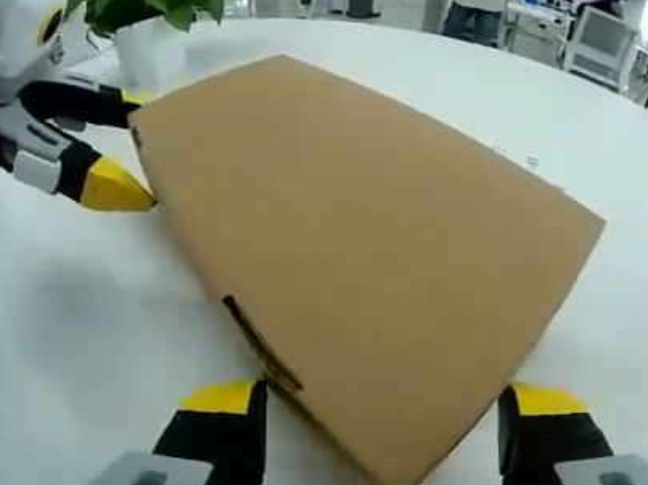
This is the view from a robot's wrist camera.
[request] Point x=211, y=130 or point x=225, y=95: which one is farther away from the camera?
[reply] point x=225, y=95
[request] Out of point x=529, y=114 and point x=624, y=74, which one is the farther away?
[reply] point x=624, y=74
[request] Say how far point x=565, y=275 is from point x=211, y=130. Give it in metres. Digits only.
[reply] 0.194
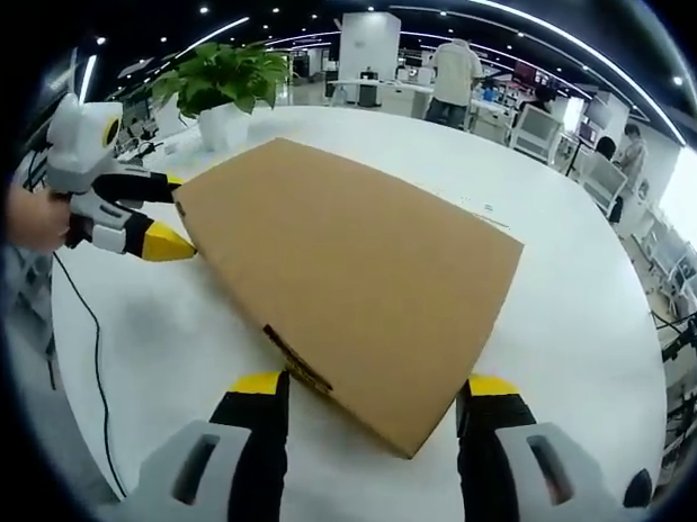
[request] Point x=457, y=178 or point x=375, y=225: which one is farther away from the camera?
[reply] point x=457, y=178
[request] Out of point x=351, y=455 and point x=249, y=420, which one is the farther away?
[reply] point x=351, y=455
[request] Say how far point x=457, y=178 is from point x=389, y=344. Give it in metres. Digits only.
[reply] 0.411
